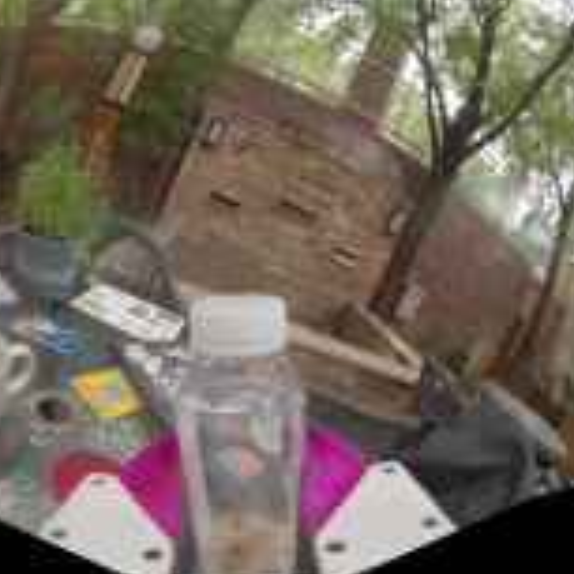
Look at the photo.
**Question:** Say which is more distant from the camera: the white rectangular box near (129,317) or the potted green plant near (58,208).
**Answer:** The white rectangular box is further.

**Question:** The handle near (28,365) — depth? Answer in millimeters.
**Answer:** Its depth is about 261 millimeters.

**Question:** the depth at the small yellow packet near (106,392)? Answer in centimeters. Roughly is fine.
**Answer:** Around 37 centimeters.

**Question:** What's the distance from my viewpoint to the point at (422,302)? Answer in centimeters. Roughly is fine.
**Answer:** 385 centimeters or so.

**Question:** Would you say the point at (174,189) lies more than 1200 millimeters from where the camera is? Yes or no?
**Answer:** yes

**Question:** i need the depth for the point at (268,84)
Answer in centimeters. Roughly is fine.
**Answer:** It's about 267 centimeters away.

